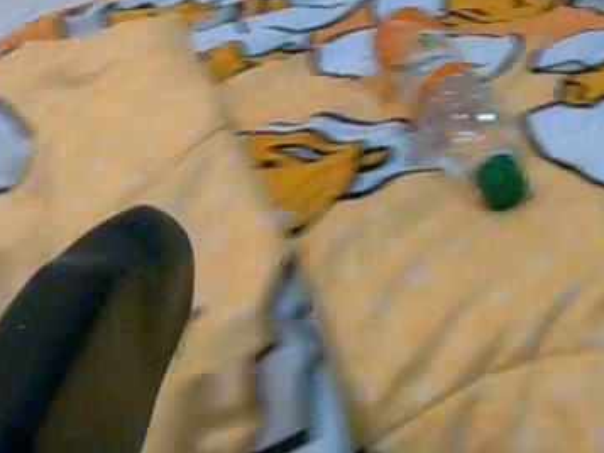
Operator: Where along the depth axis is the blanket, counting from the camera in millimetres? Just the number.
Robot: 281
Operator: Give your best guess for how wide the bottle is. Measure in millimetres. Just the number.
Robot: 50
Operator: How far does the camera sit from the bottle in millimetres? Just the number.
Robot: 425
